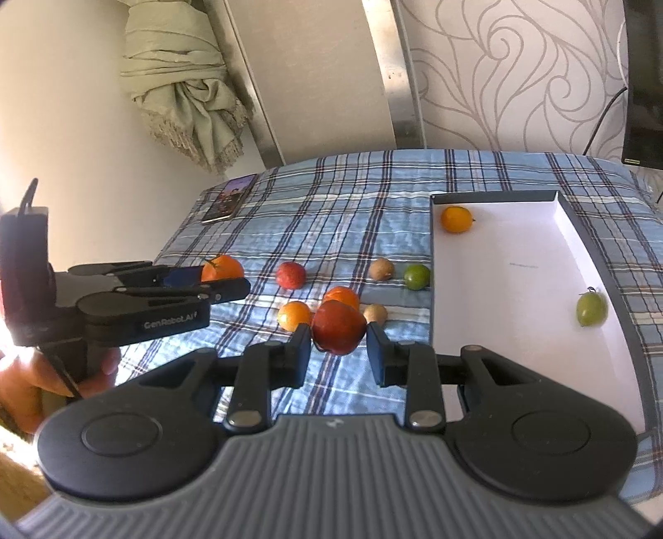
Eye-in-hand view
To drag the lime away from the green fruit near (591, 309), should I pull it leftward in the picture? Yes.
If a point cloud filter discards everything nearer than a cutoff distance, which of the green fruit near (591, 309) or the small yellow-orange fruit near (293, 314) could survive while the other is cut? The small yellow-orange fruit.
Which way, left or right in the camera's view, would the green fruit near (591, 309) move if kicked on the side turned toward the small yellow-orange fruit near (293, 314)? Right.
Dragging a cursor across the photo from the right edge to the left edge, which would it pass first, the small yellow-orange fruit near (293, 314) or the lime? The lime.
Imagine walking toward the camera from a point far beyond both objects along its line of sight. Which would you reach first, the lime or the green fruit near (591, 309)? The lime.
